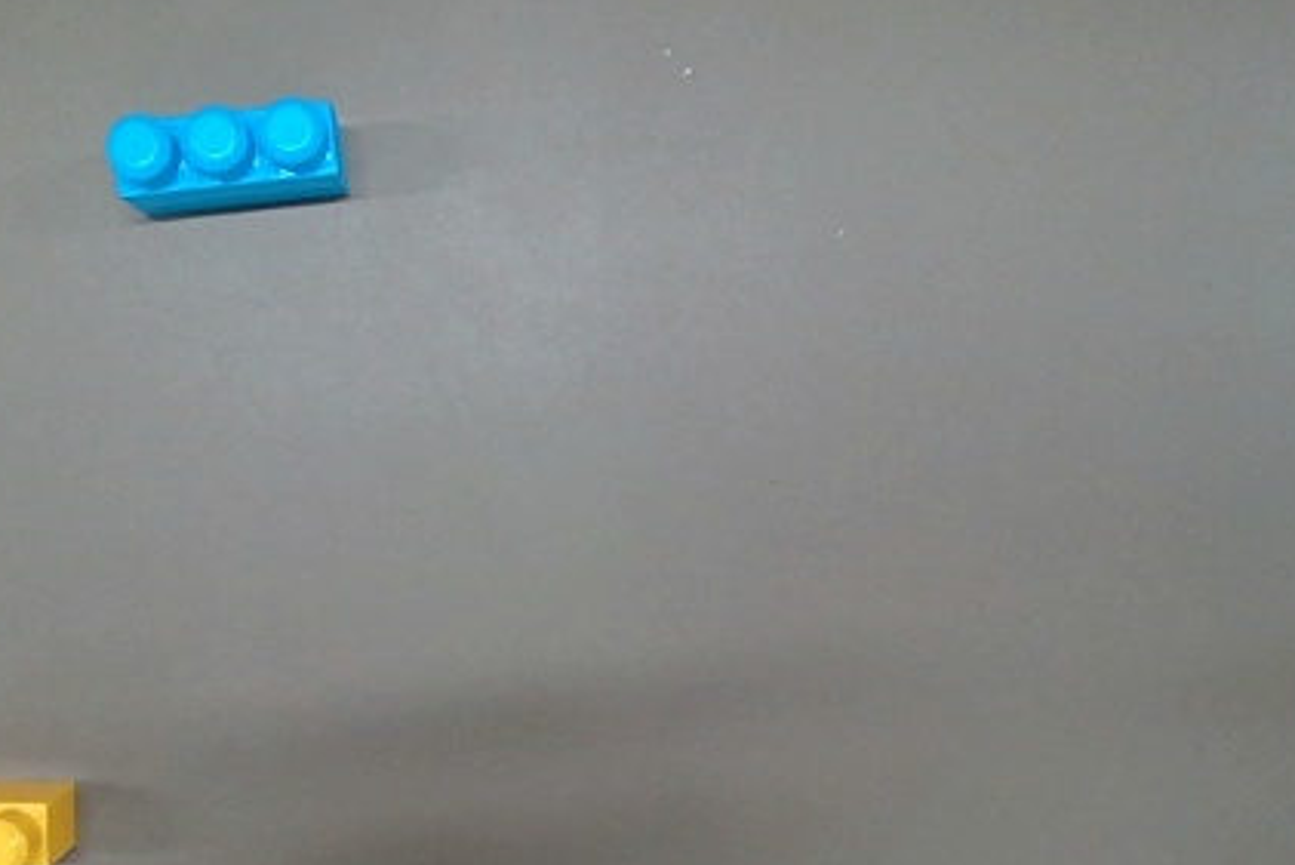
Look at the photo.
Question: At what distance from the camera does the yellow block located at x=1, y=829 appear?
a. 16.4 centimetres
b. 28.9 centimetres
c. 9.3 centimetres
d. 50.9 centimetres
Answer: d. 50.9 centimetres

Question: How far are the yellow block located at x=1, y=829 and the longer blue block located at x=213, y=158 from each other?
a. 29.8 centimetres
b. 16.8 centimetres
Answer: a. 29.8 centimetres

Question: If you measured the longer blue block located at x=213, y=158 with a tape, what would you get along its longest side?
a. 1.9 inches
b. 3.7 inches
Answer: b. 3.7 inches

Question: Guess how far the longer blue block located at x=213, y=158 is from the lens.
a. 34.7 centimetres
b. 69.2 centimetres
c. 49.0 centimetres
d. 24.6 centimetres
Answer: c. 49.0 centimetres

